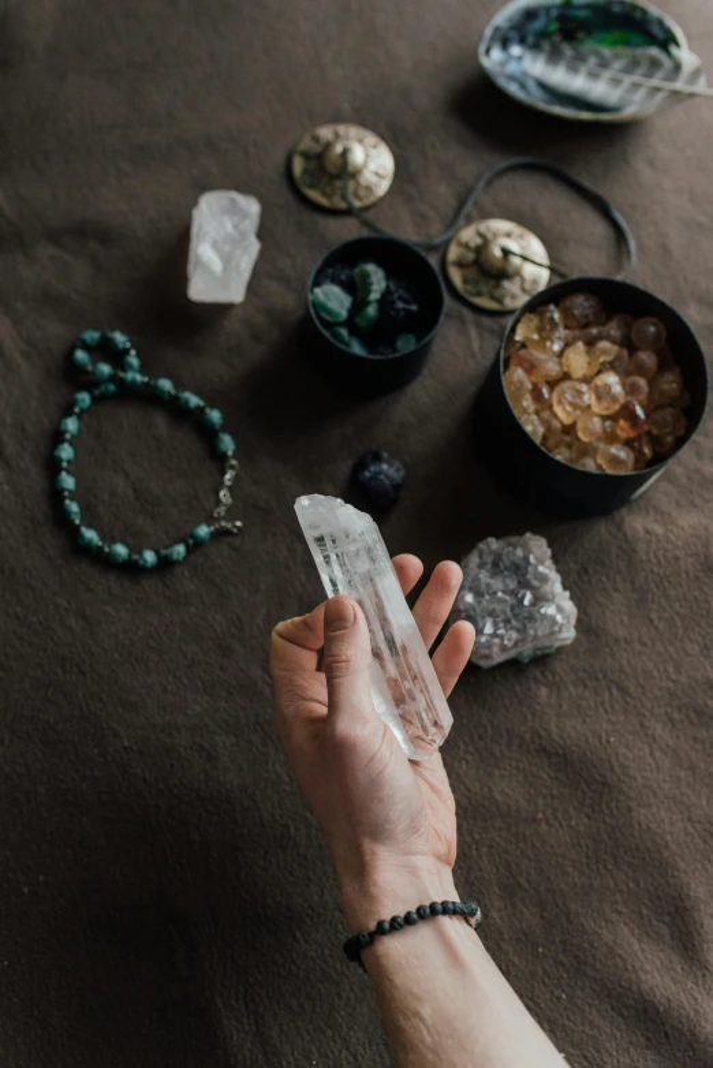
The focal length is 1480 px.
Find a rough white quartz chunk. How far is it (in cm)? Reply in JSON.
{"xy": [385, 620], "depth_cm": 69.0}
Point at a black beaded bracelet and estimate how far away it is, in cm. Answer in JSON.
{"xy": [411, 922], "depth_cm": 66.1}
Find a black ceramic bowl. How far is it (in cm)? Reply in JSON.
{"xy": [538, 462], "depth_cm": 80.6}
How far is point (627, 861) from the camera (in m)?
0.793
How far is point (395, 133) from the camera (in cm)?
94.7
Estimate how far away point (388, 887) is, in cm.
66.7
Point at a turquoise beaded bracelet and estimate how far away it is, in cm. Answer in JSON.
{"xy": [111, 383], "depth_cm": 85.2}
